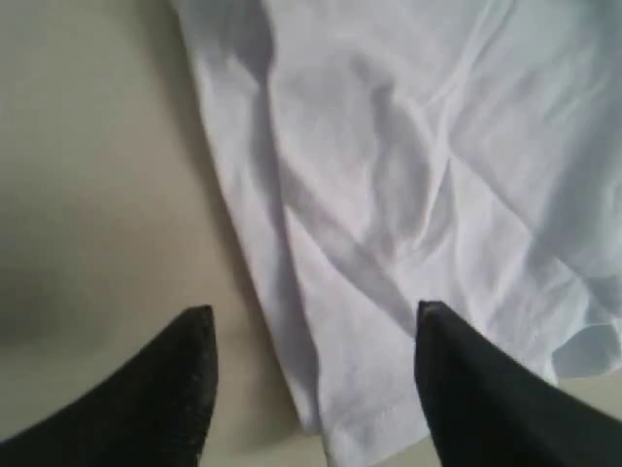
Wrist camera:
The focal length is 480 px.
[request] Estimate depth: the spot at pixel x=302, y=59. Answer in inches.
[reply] Close to 5.2 in.
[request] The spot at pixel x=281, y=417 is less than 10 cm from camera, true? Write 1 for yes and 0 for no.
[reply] 0
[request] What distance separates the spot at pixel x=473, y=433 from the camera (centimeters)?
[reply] It's roughly 8.3 cm from the lens.
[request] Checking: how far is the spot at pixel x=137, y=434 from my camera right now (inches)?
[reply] It's roughly 2.8 in from the lens.
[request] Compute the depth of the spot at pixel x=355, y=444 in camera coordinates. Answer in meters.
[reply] It's roughly 0.193 m from the lens.
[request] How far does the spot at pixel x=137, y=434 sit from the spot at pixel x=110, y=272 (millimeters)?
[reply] Just about 63 mm.
